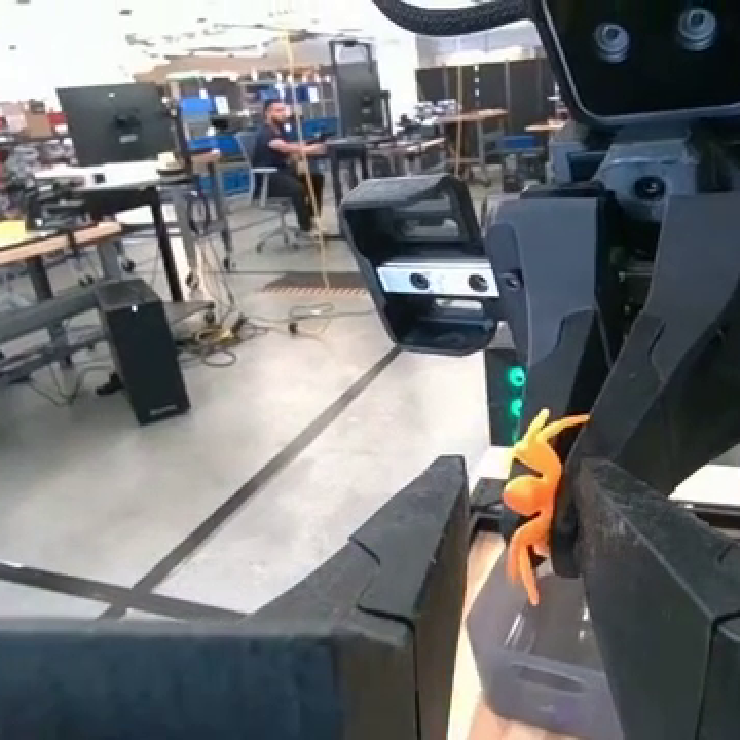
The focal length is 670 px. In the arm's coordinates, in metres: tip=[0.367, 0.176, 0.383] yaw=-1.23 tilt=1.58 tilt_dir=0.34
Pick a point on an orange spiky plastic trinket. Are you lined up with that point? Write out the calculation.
Orange spiky plastic trinket: pixel (529, 500)
Spot straight below the gripper: (533, 552)
Error right in the image ≈ 0.000 m
Error up in the image ≈ 0.007 m
Image right, in the arm's axes = (cos(yaw), sin(yaw)) = (cos(-1.23), sin(-1.23)) = (0.334, -0.942)
Image up, in the arm's axes = (-sin(yaw), cos(yaw)) = (0.942, 0.334)
Move = error right × image right + error up × image up = 0.000 × (0.334, -0.942) + 0.007 × (0.942, 0.334) = (0.007, 0.002) m
Goal = tip + move = (0.367, 0.176) + (0.007, 0.002) = (0.374, 0.178) m
Length of the move = √(0.007² + 0.002²) = 0.007 m
Lined up (within 0.02 m)? 0.007 < 0.02, so yes
